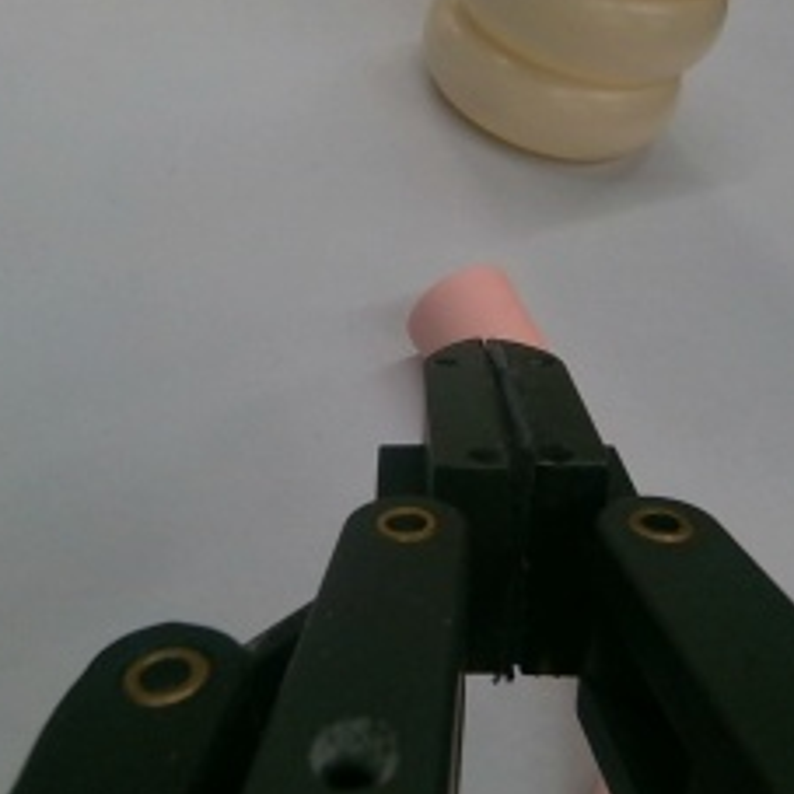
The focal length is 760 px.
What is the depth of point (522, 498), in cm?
8.1
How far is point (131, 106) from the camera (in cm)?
25.3
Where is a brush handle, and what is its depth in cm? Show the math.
Location: (466, 316)
Edge pixels: (409, 313), (521, 307)
Apparent size = √((521 − 409)² + (313 − 307)²) = 112 px
True size ≈ 3.0 cm
Distance from the camera = focal length × true size ÷ apparent size = 760 × 3.0 ÷ 112 = 20.4 cm
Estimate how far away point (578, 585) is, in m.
0.083
